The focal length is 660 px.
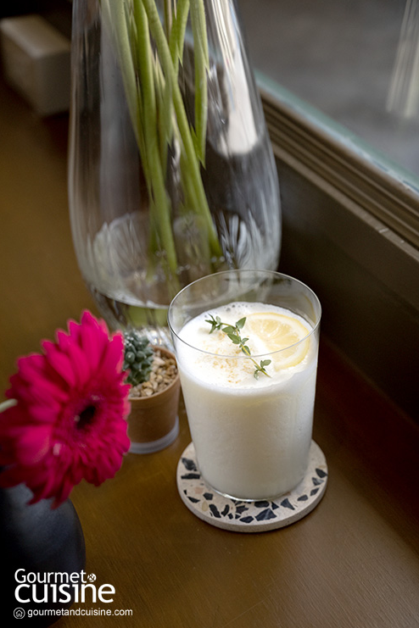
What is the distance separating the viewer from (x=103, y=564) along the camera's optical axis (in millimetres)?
507

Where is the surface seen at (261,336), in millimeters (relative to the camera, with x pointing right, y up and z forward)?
(40, -17, 503)

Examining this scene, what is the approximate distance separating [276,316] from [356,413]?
16 cm

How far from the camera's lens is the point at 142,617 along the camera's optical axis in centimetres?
47

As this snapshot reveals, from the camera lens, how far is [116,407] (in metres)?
0.36

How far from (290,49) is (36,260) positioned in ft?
1.45

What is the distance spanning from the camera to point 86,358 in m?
0.34

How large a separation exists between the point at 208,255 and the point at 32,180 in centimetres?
49

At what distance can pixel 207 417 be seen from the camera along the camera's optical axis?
495mm

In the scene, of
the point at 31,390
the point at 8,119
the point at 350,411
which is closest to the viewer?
the point at 31,390

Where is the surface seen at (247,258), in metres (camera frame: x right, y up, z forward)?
(0.04, 0.05, 0.63)

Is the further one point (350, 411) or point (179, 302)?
point (350, 411)

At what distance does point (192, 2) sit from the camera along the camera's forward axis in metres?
0.51

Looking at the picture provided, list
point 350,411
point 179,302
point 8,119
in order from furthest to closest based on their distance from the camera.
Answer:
point 8,119 > point 350,411 > point 179,302

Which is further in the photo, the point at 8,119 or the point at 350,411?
the point at 8,119

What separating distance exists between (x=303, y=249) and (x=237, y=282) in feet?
0.58

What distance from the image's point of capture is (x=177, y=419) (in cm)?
63

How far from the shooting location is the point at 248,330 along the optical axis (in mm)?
510

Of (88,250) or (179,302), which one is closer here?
(179,302)

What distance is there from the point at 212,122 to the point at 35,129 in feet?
2.21

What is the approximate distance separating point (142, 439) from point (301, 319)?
0.19 m

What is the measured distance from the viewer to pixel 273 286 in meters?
0.54

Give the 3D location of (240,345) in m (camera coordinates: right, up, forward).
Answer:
(0.02, -0.02, 0.48)
